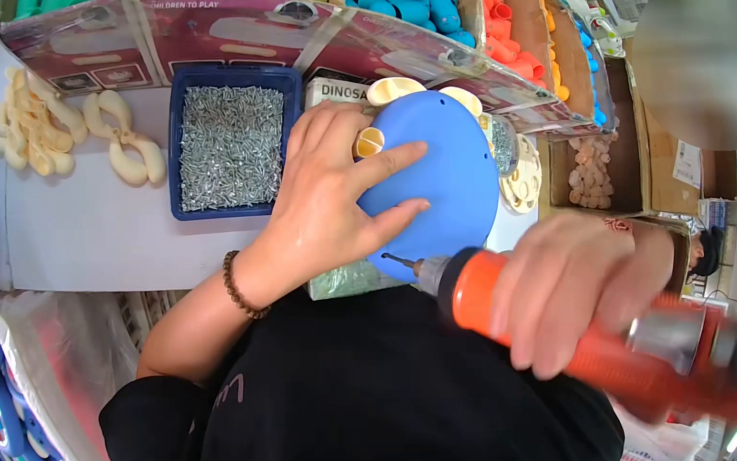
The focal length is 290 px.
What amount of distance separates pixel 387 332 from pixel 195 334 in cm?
14.8

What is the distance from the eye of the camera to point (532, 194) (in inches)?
17.70

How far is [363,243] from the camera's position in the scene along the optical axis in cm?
19.0

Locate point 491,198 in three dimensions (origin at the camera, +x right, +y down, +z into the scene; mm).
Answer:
(114, -29, 255)

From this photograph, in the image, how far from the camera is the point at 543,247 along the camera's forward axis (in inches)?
3.70

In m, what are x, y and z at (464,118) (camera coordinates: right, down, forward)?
(0.083, -0.096, 0.229)

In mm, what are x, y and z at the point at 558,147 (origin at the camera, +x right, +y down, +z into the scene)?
(409, -176, 516)

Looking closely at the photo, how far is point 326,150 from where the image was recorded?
0.581ft

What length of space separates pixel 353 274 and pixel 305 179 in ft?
0.342

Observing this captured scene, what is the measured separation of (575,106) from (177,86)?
48.6 centimetres

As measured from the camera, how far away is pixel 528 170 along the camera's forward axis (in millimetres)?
445

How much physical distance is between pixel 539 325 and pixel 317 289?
0.181m

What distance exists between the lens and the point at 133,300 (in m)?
0.445

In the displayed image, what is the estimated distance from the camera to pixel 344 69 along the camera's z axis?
0.223 metres

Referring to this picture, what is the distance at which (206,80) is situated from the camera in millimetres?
192

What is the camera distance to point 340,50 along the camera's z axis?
7.58 inches

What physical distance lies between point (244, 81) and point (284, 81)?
3.5 centimetres

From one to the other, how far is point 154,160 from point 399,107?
0.218 meters
